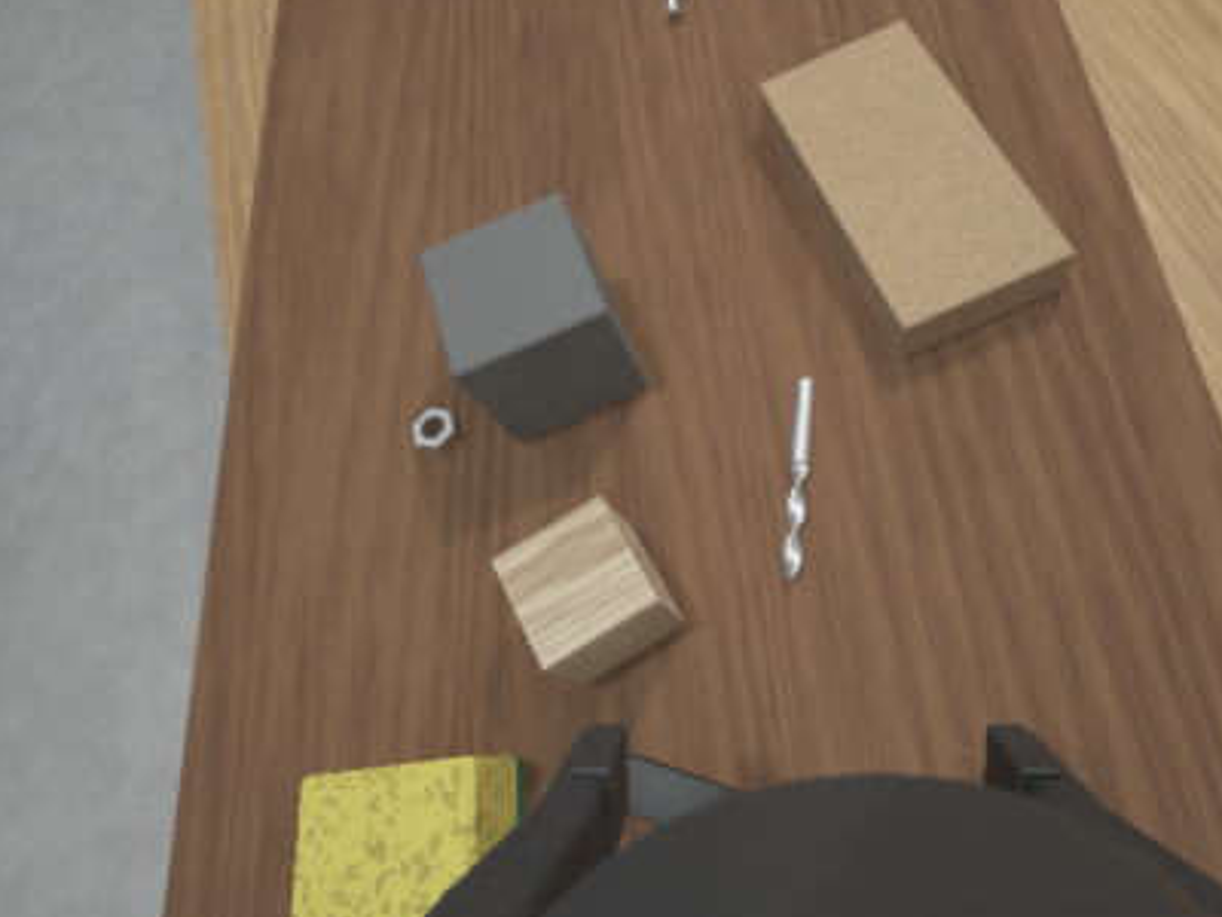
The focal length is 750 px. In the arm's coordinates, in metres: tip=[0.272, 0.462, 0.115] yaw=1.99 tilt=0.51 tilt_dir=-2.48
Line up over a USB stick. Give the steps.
USB stick: pixel (667, 790)
Going straight down, the gripper lands at: (822, 764)
Offset right in the image: about -0.049 m
Offset up in the image: about -0.009 m
Image right, in the arm's axes = (cos(yaw), sin(yaw)) = (cos(1.99), sin(1.99)) = (-0.407, 0.913)
Image up, in the arm's axes = (-sin(yaw), cos(yaw)) = (-0.913, -0.407)
Move = offset right * image right + offset up * image up = -0.049 * (-0.407, 0.913) + (-0.009) * (-0.913, -0.407) = (0.028, -0.041) m
New position = tip + move = (0.272, 0.462) + (0.028, -0.041) = (0.300, 0.421) m
Length of the move = sqrt(0.028^2 + (-0.041)^2) = 0.050 m
Lined up before the move (within 0.02 m)? 0.050 >= 0.02, so no
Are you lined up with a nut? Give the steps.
Nut: pixel (432, 426)
Going straight down, the gripper lands at: (822, 764)
Offset right in the image: about -0.153 m
Offset up in the image: about 0.130 m
Image right, in the arm's axes = (cos(yaw), sin(yaw)) = (cos(1.99), sin(1.99)) = (-0.407, 0.913)
Image up, in the arm's axes = (-sin(yaw), cos(yaw)) = (-0.913, -0.407)
Move = offset right * image right + offset up * image up = -0.153 * (-0.407, 0.913) + 0.130 * (-0.913, -0.407) = (-0.056, -0.193) m
New position = tip + move = (0.272, 0.462) + (-0.056, -0.193) = (0.216, 0.269) m
Length of the move = sqrt((-0.056)^2 + (-0.193)^2) = 0.201 m
Lined up (within 0.02 m)? 0.201 >= 0.02, so no
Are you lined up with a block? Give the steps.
Block: pixel (588, 594)
Going straight down, the gripper lands at: (822, 764)
Offset right in the image: about -0.069 m
Offset up in the image: about 0.049 m
Image right, in the arm's axes = (cos(yaw), sin(yaw)) = (cos(1.99), sin(1.99)) = (-0.407, 0.913)
Image up, in the arm's axes = (-sin(yaw), cos(yaw)) = (-0.913, -0.407)
Move = offset right * image right + offset up * image up = -0.069 * (-0.407, 0.913) + 0.049 * (-0.913, -0.407) = (-0.017, -0.083) m
New position = tip + move = (0.272, 0.462) + (-0.017, -0.083) = (0.255, 0.379) m
Length of the move = sqrt((-0.017)^2 + (-0.083)^2) = 0.085 m
Lined up (within 0.02 m)? 0.085 >= 0.02, so no
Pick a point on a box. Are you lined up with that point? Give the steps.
Box: pixel (911, 191)
Going straight down, the gripper lands at: (822, 764)
Offset right in the image: about 0.043 m
Offset up in the image: about 0.205 m
Image right, in the arm's axes = (cos(yaw), sin(yaw)) = (cos(1.99), sin(1.99)) = (-0.407, 0.913)
Image up, in the arm's axes = (-sin(yaw), cos(yaw)) = (-0.913, -0.407)
Move = offset right * image right + offset up * image up = 0.043 * (-0.407, 0.913) + 0.205 * (-0.913, -0.407) = (-0.205, -0.044) m
New position = tip + move = (0.272, 0.462) + (-0.205, -0.044) = (0.067, 0.418) m
Length of the move = sqrt((-0.205)^2 + (-0.044)^2) = 0.210 m
Lined up (within 0.02 m)? 0.210 >= 0.02, so no
